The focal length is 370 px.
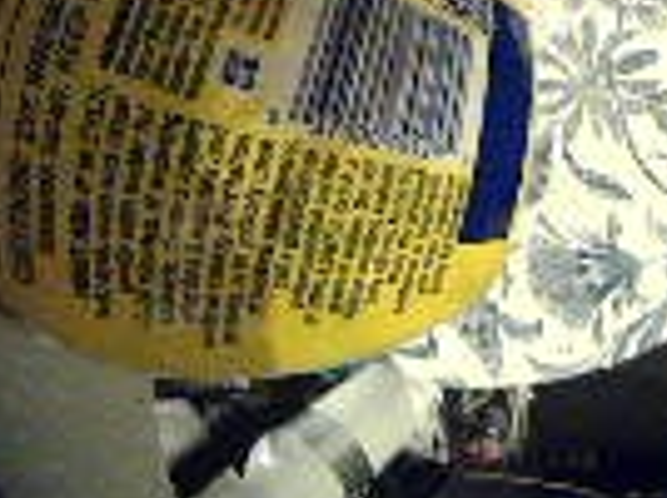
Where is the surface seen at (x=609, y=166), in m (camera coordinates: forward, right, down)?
(0.209, 0.186, -0.047)

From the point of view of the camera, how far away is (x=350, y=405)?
1.449ft

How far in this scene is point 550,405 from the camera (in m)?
1.20

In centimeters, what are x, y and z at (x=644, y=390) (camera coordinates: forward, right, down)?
(94.5, 86.4, 54.7)

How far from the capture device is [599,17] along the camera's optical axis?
0.592ft

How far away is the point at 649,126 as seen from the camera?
18.0 cm

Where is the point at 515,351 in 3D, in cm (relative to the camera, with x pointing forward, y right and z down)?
(31.1, 14.2, 9.6)

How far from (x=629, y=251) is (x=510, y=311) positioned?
11.4 cm

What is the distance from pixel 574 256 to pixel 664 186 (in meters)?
0.09

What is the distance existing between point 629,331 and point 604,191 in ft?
0.38

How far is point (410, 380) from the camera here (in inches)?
18.15

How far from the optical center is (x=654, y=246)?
0.664 feet

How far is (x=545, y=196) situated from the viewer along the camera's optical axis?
0.25 meters

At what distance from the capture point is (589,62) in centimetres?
19.7

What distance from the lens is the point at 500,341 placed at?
1.043 feet
